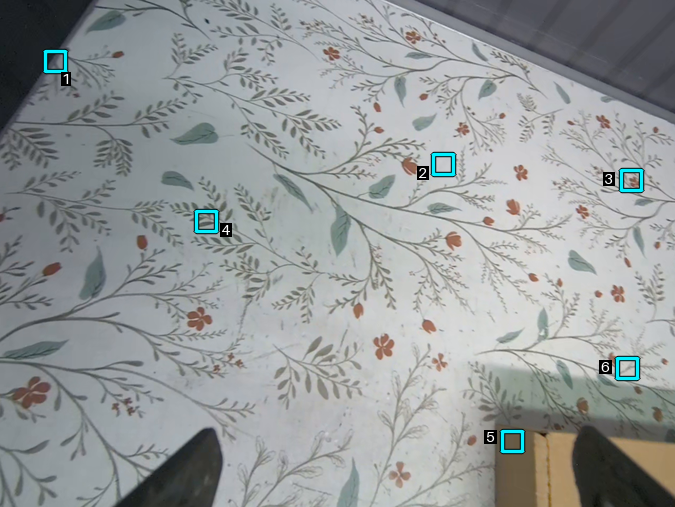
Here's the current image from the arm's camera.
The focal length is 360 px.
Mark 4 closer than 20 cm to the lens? no
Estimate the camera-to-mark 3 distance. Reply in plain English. 34 cm.
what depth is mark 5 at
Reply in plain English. It's 23 cm away.
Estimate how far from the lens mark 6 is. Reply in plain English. Looks like 28 cm.
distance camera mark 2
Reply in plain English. 32 cm, roughly.
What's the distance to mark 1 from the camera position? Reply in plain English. About 31 cm from the camera.
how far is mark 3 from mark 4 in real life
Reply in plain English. roughly 43 cm
